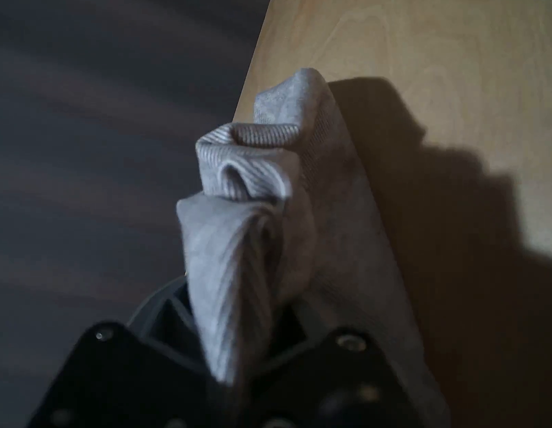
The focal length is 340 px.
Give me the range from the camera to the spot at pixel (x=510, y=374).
0.111 m
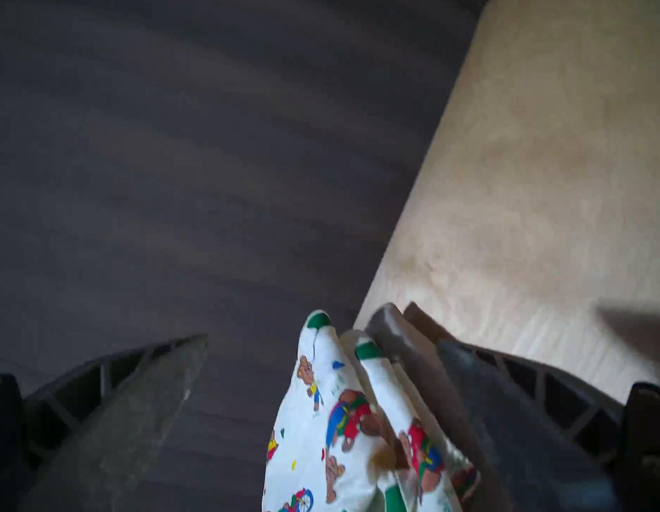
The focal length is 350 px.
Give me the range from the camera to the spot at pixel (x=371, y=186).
0.931 m
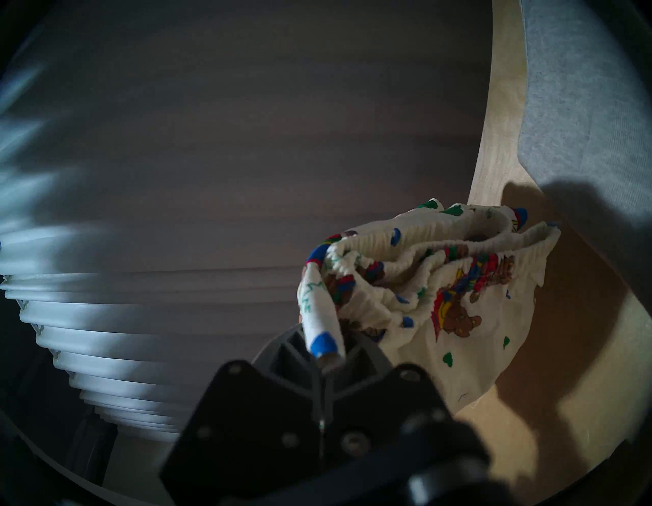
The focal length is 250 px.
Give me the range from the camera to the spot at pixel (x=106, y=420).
1.584 m
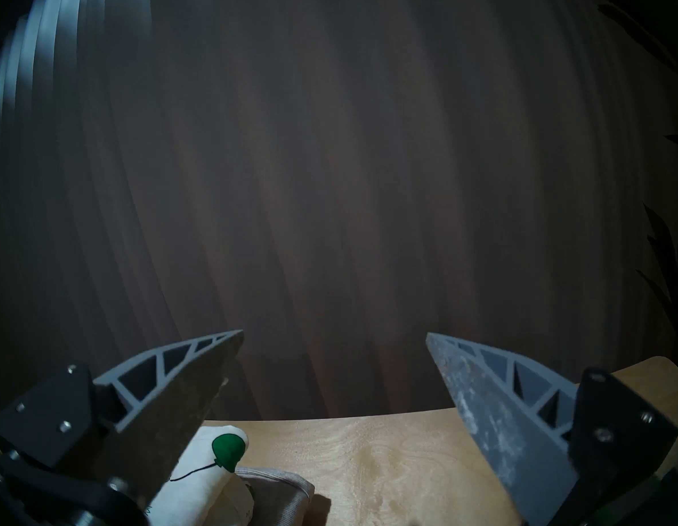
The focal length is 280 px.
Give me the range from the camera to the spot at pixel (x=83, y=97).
0.793 m
